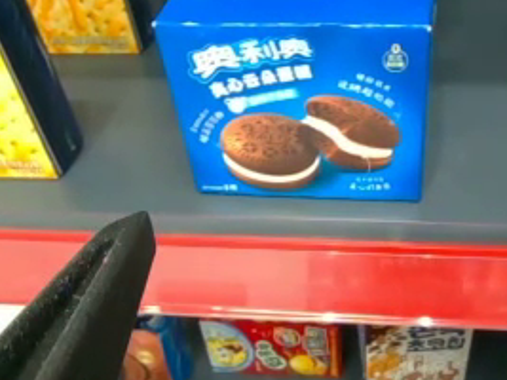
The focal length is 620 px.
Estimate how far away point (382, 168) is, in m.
0.253
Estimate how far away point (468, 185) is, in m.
0.285
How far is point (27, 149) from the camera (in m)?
0.280
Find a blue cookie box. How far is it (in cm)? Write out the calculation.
Location: (297, 18)
Endpoints: (168, 74), (428, 74)
Apparent span = 428 - 168 = 260 px
True span ~ 9.7 cm
Distance = focal length * true span / apparent span = 620 * 9.7 / 260 = 23.1 cm
